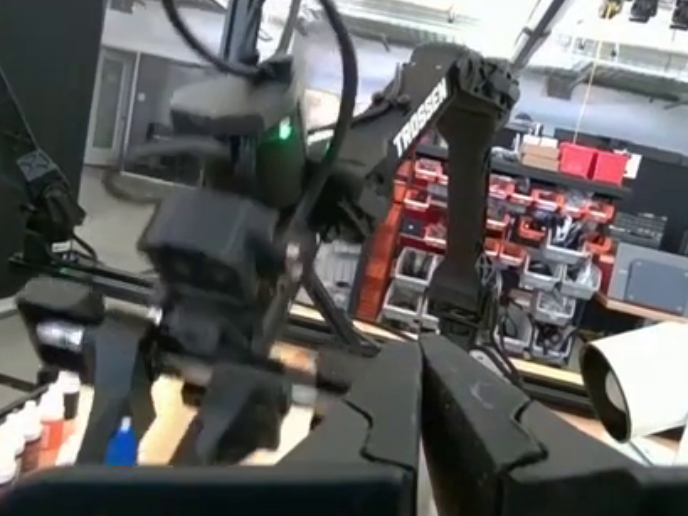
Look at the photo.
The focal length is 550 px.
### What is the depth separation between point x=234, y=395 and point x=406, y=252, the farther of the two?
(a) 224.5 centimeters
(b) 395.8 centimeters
(a) 224.5 centimeters

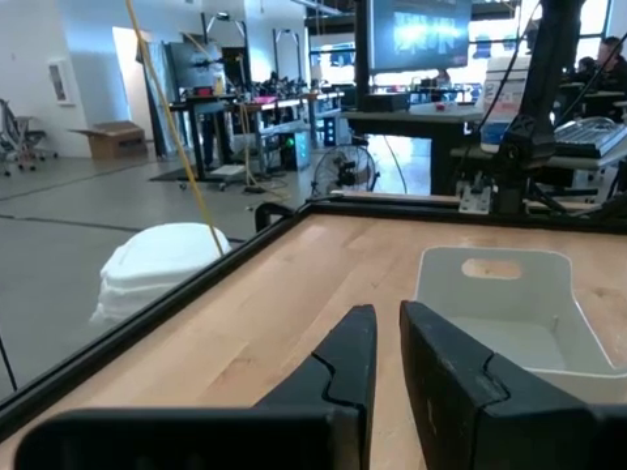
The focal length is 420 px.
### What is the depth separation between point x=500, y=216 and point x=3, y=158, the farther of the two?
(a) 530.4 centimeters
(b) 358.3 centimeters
(a) 530.4 centimeters

